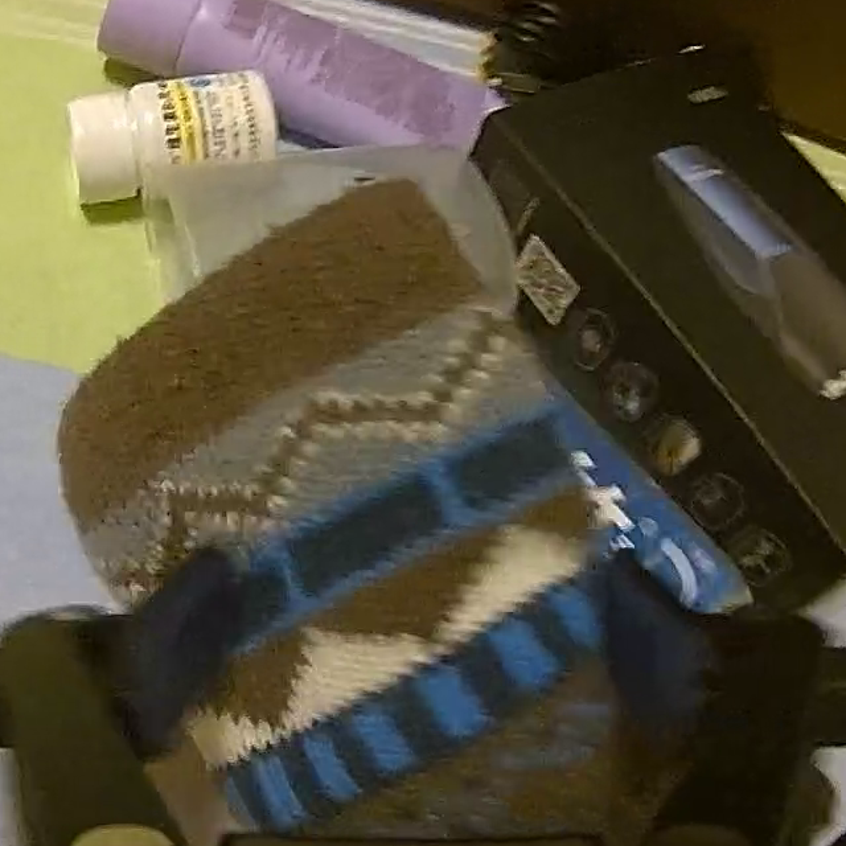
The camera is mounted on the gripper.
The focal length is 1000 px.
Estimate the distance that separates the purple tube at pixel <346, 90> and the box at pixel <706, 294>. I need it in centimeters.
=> 9.4
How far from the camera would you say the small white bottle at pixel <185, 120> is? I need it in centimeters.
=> 19.6
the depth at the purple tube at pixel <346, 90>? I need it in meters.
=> 0.223
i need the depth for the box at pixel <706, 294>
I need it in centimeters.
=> 18.9
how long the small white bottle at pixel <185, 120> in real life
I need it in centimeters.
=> 4.3
